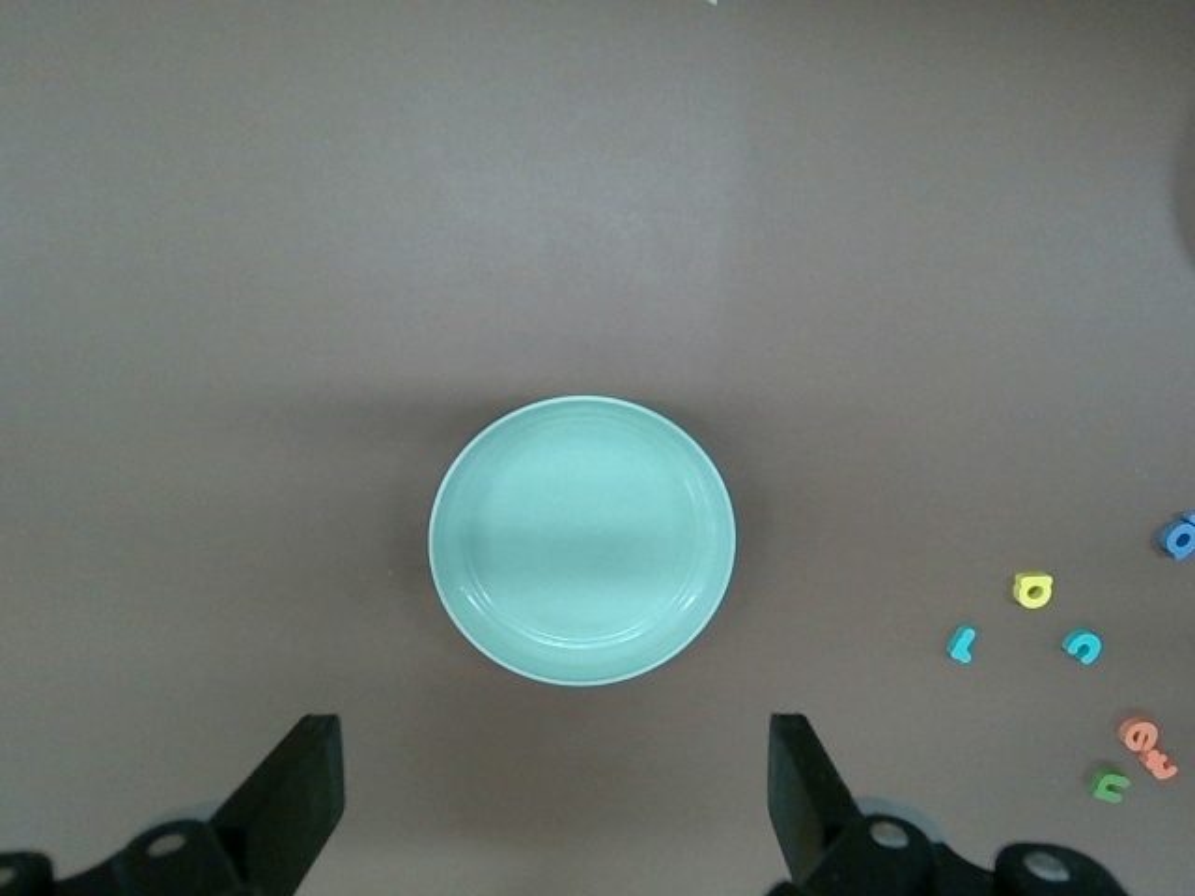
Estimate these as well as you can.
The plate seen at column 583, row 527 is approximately 19.6 cm in width.
